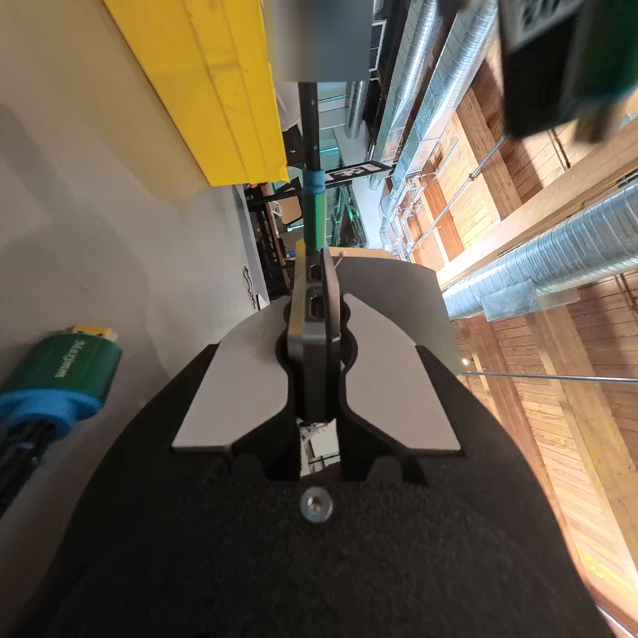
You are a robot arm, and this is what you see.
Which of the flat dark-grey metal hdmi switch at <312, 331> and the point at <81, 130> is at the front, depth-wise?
the flat dark-grey metal hdmi switch at <312, 331>
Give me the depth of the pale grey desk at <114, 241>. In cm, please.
about 12.7 cm
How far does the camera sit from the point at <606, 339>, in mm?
about 2550 mm
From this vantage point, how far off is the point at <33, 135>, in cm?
about 9.7 cm
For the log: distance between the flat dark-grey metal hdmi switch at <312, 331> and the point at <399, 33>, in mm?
about 5750 mm
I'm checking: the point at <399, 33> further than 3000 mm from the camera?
yes
